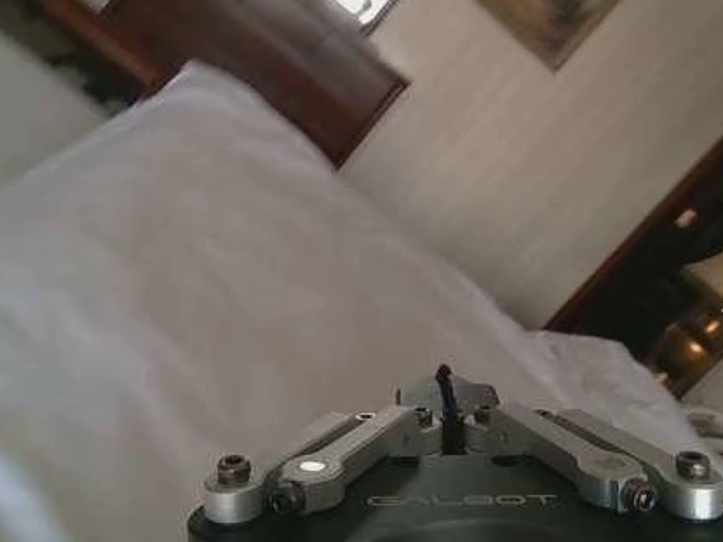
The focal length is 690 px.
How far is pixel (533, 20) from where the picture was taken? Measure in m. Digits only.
3.25
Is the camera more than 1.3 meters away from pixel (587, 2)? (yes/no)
Yes.
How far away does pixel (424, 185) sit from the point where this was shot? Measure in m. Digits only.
3.53
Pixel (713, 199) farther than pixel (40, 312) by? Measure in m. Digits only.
2.99
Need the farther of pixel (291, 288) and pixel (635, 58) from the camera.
pixel (635, 58)
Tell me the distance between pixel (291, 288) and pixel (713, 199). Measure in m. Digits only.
3.30
